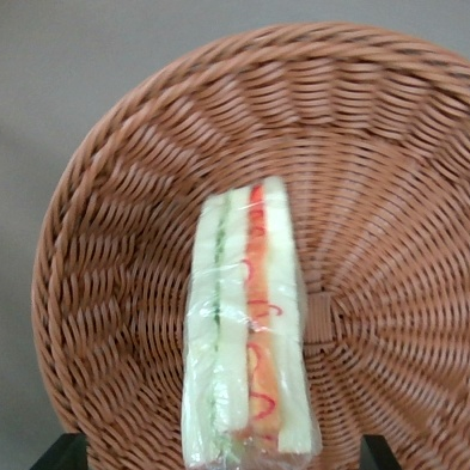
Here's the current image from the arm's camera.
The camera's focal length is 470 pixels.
Is the basket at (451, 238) positioned to the left or right of the gripper in this frame?

Hmm, right.

Robot, how far forward along the gripper's axis is the sandwich from your fingertips (inches)?

About 1.5 in along the axis.

How far is the basket from me, looking through this camera (inches)?

10.4 in or so.

